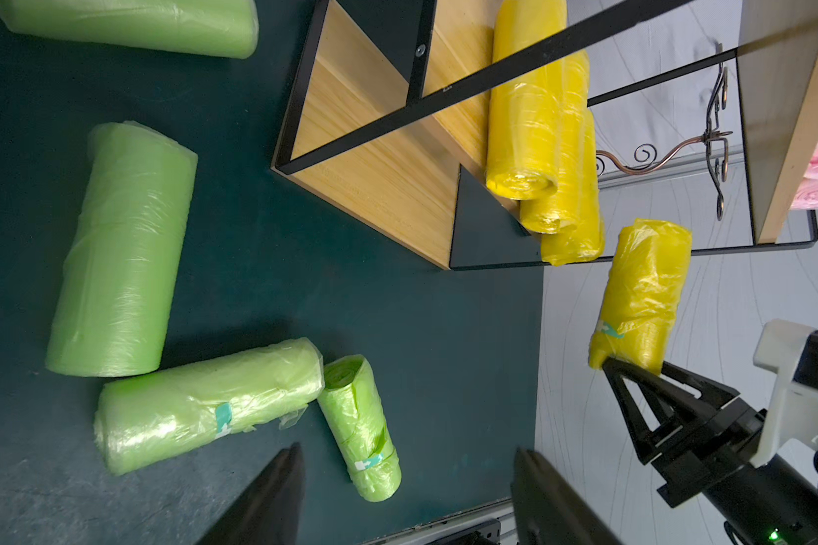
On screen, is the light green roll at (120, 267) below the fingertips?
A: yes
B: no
B
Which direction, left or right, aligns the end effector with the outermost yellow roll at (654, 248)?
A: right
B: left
A
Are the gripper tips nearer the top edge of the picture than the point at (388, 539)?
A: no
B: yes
B
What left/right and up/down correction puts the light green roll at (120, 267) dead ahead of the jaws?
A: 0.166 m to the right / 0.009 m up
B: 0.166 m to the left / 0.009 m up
B
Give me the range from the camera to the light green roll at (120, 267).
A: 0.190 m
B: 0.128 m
A
